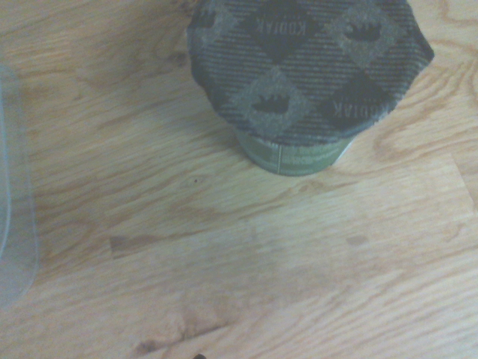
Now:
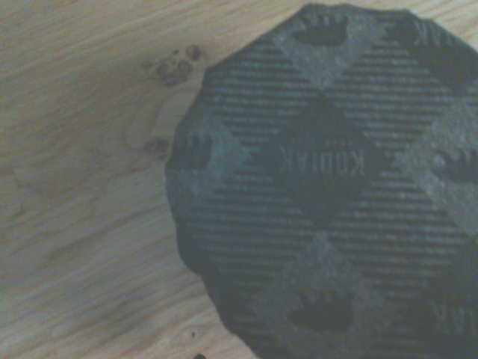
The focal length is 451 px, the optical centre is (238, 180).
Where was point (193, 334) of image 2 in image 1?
[196, 180]
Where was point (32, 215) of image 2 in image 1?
[87, 98]
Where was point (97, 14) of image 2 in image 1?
out of view
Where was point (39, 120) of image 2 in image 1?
[95, 36]
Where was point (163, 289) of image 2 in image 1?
[176, 152]
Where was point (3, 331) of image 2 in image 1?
[64, 171]
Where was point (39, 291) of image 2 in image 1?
[90, 148]
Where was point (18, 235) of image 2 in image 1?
[77, 110]
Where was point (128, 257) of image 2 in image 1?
[153, 130]
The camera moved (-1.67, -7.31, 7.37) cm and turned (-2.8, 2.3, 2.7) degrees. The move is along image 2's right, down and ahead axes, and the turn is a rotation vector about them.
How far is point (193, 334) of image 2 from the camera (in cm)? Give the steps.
Match in image 1: (196, 180)
Lens distortion: small
With the camera's turn undone = (196, 180) rotated by (2.8, -2.3, -2.7) degrees = (177, 160)
Disparity in y = 160 − 334 = -174 px
Pixels from centre = 160 − 180 = -20 px
Depth = (focal length × move down − pixels from centre × move ahead) ÷ disparity = (451 × (-7.31) − (-20) × 7.37) ÷ (-174) = (-3296.81 − (-147.4)) ÷ (-174) = -3149.41 ÷ (-174) = 18.1 cm
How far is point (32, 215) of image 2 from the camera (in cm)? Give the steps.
Match in image 1: (87, 98)
Lens distortion: small
With the camera's turn undone = (87, 98) rotated by (2.8, -2.3, -2.7) degrees = (61, 81)
Disparity in y = 81 − 215 = -134 px
Pixels from centre = 81 − 180 = -99 px
Depth = (focal length × move down − pixels from centre × move ahead) ÷ disparity = (451 × (-7.31) − (-99) × 7.37) ÷ (-134) = (-3296.81 − (-729.63)) ÷ (-134) = -2567.18 ÷ (-134) = 19.2 cm
